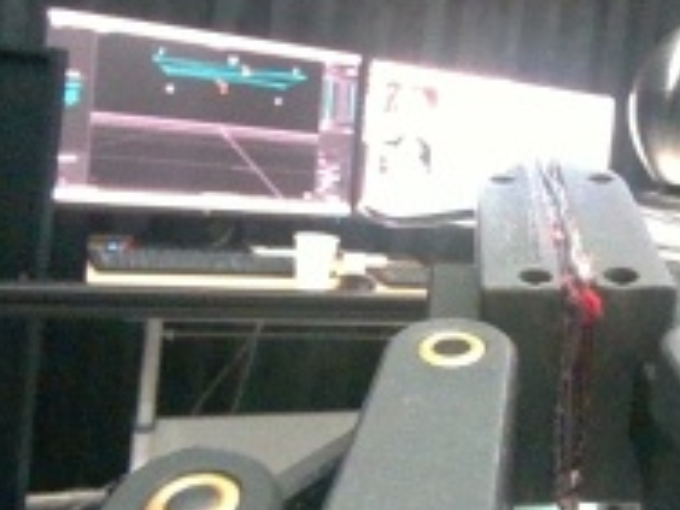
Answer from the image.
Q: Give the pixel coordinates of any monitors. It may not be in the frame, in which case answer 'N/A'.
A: (327, 135)
